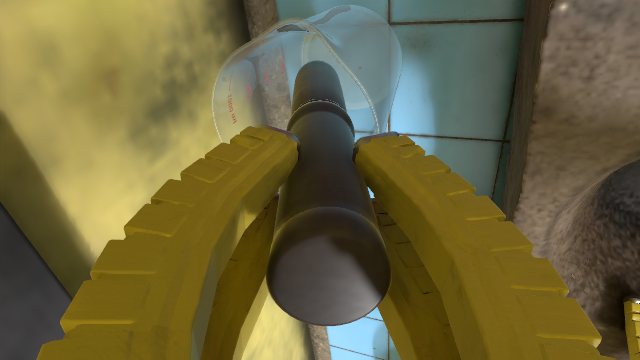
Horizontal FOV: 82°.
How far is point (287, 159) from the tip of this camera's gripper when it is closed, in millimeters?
26

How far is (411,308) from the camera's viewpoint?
4.35 inches

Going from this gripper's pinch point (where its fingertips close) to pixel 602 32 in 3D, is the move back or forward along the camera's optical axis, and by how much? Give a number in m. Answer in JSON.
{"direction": "forward", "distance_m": 0.035}

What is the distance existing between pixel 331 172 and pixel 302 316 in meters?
0.045

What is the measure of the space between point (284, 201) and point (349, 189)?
0.021 meters

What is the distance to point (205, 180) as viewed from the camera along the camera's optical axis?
0.340ft

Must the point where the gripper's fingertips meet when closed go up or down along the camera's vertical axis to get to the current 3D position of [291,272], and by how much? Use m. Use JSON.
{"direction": "down", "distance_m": 0.022}

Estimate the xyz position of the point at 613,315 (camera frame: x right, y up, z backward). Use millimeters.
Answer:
(224, -104, -284)

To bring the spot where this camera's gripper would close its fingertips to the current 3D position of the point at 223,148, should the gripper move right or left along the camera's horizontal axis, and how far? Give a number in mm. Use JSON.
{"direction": "left", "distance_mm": 32}

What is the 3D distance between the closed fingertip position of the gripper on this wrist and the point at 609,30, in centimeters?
16.1

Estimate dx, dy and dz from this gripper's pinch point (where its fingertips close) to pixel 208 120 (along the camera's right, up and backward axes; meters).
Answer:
(-0.103, 0.056, -0.191)

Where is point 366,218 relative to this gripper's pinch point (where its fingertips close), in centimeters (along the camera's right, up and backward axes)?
(1.1, -0.9, 4.5)

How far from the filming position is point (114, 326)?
2.57 inches

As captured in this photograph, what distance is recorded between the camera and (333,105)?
0.629ft

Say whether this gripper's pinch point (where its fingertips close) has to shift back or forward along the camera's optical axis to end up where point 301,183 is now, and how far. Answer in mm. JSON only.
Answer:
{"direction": "back", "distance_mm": 30}

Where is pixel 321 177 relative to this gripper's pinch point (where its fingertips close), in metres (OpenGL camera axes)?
(-0.001, 0.003, 0.030)

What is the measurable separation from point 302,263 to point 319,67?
0.719 ft

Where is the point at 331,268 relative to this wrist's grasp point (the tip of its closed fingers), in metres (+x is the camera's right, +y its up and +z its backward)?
(0.002, -0.021, 0.052)

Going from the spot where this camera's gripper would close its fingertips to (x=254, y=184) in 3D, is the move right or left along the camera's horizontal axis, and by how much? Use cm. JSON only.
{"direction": "left", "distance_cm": 2.0}

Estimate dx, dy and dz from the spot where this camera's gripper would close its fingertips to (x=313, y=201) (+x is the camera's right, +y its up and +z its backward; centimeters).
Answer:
(-0.3, -0.4, 4.2)
